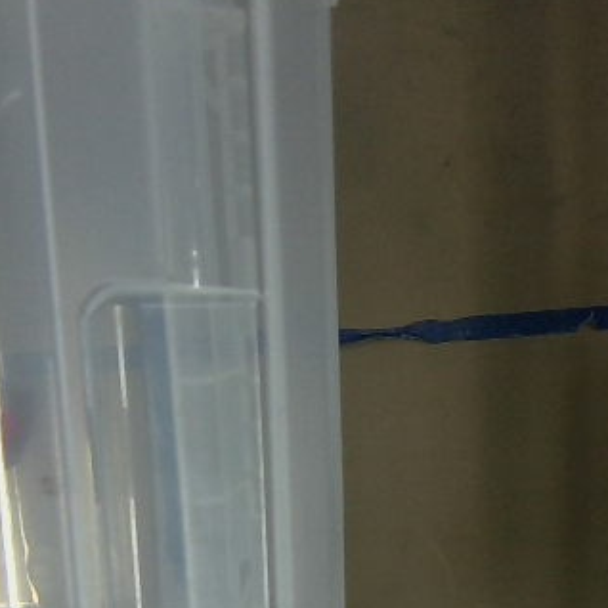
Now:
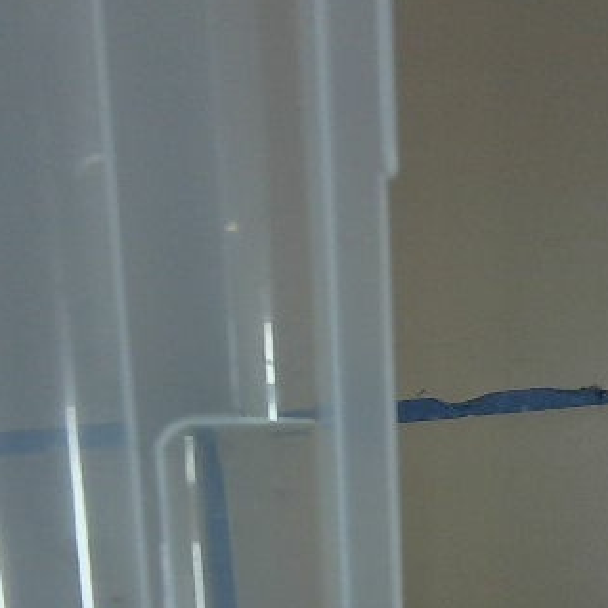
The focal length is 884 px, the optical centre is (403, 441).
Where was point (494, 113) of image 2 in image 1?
out of view
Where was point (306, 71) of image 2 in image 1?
out of view
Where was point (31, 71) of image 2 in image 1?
out of view
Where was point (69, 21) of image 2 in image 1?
out of view
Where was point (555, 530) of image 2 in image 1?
out of view
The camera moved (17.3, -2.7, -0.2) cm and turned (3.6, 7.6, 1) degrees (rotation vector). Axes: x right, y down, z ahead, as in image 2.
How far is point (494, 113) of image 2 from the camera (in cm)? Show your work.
Same point in image 1: out of view, so can't triangulate
Depth ≈ 38.2 cm
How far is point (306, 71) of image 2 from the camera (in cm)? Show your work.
Same point in image 1: out of view, so can't triangulate
Depth ≈ 36.9 cm
